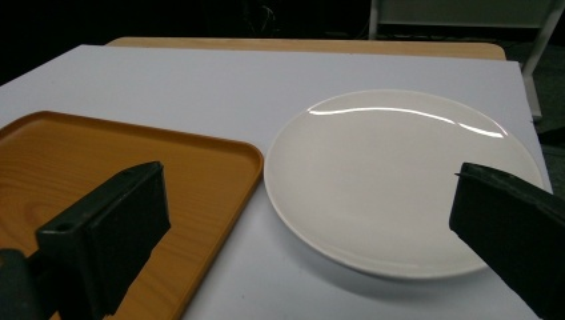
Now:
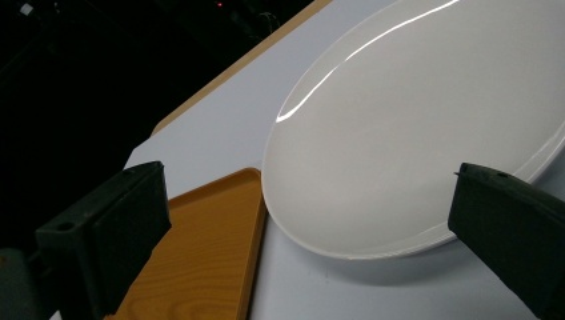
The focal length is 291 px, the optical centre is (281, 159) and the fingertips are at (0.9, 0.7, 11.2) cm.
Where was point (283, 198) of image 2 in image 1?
[282, 187]
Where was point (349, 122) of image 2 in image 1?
[362, 154]
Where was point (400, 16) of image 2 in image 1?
[422, 107]
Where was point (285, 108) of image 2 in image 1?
[318, 107]
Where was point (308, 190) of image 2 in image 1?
[307, 189]
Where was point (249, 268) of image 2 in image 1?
[226, 230]
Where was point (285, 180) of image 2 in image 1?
[288, 171]
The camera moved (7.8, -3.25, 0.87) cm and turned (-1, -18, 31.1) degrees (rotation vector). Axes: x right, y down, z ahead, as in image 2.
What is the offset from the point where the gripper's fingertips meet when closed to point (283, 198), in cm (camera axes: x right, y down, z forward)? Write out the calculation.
Same point in image 1: (282, 187)
Lens distortion: small
Corrected for the turn = (282, 187) rotated by (1, 18, -31.1) degrees = (386, 153)
Disparity in x = 386 - 283 = 103 px
Pixels from centre = 386 - 281 = 105 px
Depth = (focal length * move right - pixels from centre * move ahead) / disparity = (291 * 7.8 - 105 * 0.87) / 103 = (2269.8 - 91.35) / 103 = 2178.45 / 103 = 21.1 cm
Right of the camera = (x - centre x) * depth / focal length = (283 - 281) * 21.1 / 291 = 0.1 cm
Down from the camera = (y - centre y) * depth / focal length = (198 - 159) * 21.1 / 291 = 2.8 cm
From the fingertips = (right, down, depth) - fingertips = (0.1, 2.8, 21.1) - (0.9, 0.7, 11.2) = (-0.8, 2.1, 9.9) cm
If I closed now, would that point be between the fingertips? no
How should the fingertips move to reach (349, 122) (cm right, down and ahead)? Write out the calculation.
Same point in image 1: (362, 154)
Lens distortion: small
Corrected for the turn = (362, 154) rotated by (1, 18, -31.1) degrees = (450, 74)
Disparity in x = 450 - 349 = 101 px
Pixels from centre = 450 - 281 = 169 px
Depth = (focal length * move right - pixels from centre * move ahead) / disparity = (291 * 7.8 - 169 * 0.87) / 101 = (2269.8 - 147.03) / 101 = 2122.77 / 101 = 21.0 cm
Right of the camera = (x - centre x) * depth / focal length = (349 - 281) * 21.0 / 291 = 4.9 cm
Down from the camera = (y - centre y) * depth / focal length = (122 - 159) * 21.0 / 291 = -2.7 cm
From the fingertips = (right, down, depth) - fingertips = (4.9, -2.7, 21.0) - (0.9, 0.7, 11.2) = (4.0, -3.4, 9.8) cm
If I closed now, would that point be between the fingertips? no
